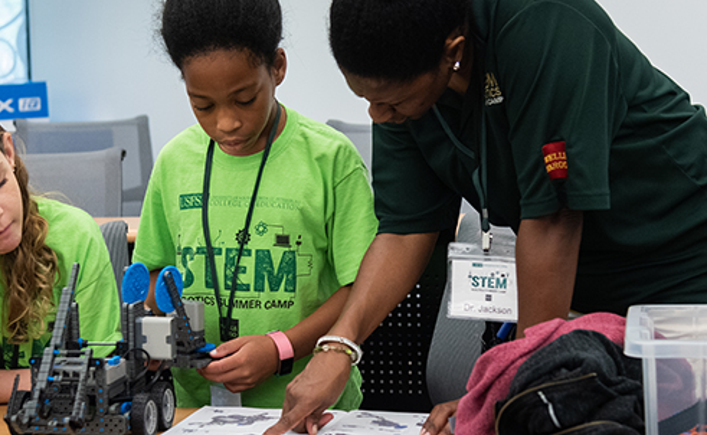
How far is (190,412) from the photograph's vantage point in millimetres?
1316

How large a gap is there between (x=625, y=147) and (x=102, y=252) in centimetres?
90

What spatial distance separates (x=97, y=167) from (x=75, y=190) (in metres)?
0.12

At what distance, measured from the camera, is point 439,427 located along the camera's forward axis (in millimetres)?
1152

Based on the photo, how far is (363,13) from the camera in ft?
3.63

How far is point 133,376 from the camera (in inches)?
44.9

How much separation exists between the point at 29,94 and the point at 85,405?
5.18 metres

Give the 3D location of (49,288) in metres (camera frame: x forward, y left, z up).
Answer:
(1.41, 0.53, -0.12)

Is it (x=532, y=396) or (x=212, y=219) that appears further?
(x=212, y=219)

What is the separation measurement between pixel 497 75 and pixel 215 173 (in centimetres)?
60

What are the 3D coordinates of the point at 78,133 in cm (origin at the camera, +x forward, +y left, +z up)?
(432, 147, 45)

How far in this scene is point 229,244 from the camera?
1485 mm

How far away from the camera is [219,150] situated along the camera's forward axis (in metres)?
1.55

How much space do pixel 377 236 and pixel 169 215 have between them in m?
0.41

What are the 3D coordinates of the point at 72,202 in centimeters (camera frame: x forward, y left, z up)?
(291, 100, 5)

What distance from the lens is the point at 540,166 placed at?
1.11 meters

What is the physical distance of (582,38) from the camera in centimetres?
108

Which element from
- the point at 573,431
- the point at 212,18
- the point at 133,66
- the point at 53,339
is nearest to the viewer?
the point at 573,431

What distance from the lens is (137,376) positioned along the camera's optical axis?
115 centimetres

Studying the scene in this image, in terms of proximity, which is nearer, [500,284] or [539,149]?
[539,149]

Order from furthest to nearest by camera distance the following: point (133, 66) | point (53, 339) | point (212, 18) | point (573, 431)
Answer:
point (133, 66) > point (212, 18) > point (53, 339) > point (573, 431)

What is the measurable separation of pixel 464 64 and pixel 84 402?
2.31ft

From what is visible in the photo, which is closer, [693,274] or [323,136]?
[693,274]
